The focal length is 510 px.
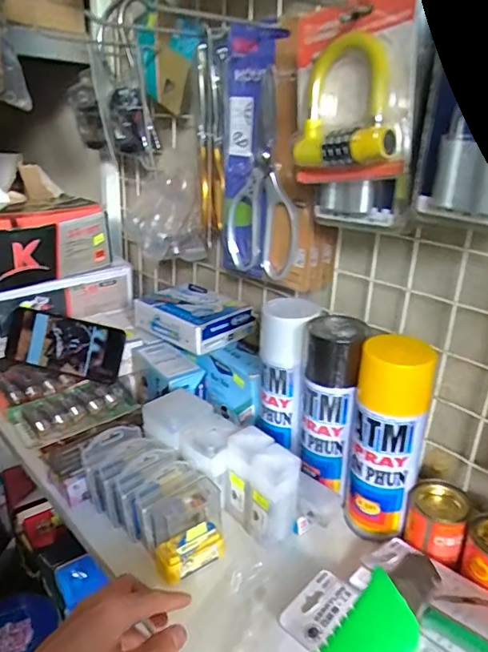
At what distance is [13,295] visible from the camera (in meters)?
0.706

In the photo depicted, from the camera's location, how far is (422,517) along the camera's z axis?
1.595 feet

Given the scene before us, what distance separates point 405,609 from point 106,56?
2.712 ft

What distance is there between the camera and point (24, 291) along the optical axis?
2.355ft

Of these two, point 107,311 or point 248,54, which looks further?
point 107,311

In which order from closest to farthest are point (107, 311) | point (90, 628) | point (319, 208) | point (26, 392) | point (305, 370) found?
point (90, 628) → point (319, 208) → point (305, 370) → point (26, 392) → point (107, 311)

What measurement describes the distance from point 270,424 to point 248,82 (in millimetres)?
375

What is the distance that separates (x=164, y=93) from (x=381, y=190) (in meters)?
0.452

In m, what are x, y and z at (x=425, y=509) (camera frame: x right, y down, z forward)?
(0.174, 0.176, 0.493)

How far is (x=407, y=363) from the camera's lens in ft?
1.478

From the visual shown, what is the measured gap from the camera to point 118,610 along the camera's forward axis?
0.366 meters

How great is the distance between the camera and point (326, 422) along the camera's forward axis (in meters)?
0.518

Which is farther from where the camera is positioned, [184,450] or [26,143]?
[26,143]

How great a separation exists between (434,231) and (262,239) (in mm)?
179

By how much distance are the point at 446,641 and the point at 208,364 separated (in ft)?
1.278

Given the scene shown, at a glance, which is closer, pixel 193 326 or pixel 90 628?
pixel 90 628

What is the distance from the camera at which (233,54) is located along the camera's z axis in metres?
0.548

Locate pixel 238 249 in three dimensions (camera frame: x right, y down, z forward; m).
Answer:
(-0.007, -0.088, 0.595)

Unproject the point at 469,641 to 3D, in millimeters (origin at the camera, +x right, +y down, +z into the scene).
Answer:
(173, 242, 395)

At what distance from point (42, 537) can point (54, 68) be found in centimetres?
79.7

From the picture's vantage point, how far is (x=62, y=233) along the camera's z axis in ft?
2.336

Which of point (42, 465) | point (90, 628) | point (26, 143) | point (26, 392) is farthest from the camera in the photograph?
point (26, 143)

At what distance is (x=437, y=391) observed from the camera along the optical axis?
0.531m
